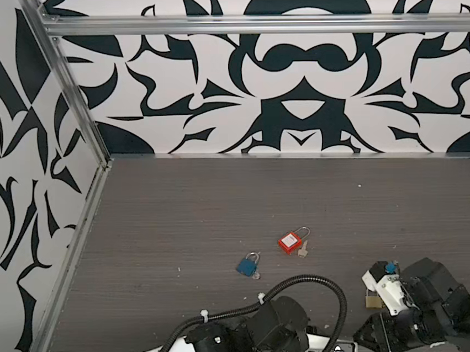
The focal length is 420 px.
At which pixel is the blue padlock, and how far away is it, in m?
(247, 266), 0.998 m
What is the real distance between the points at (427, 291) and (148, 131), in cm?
92.5
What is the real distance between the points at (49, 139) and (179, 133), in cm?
33.8
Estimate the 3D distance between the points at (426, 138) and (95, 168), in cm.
100.5
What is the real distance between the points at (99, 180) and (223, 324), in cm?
83.0
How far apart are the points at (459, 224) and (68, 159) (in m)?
1.038
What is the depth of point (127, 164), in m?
1.238
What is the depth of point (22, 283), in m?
0.903
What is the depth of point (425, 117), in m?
1.203
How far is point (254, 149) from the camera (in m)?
1.266
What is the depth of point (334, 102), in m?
1.154
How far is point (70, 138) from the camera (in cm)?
112.0
